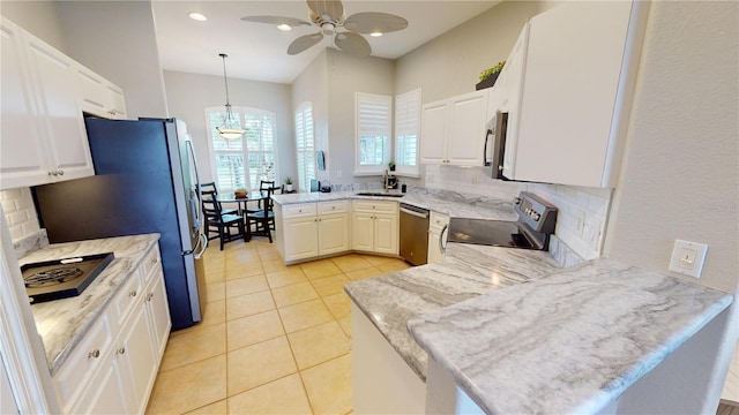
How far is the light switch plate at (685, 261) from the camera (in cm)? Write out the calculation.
Opposite edges: (692, 241), (684, 275)
Real span ≈ 10.7 cm
Span in the image = sqrt((692 - 684)^2 + (275 - 241)^2) = 35 px
Focal length ≈ 270 px
Depth = focal length * real span / span in the image = 270 * 10.7 / 35 = 82.5 cm
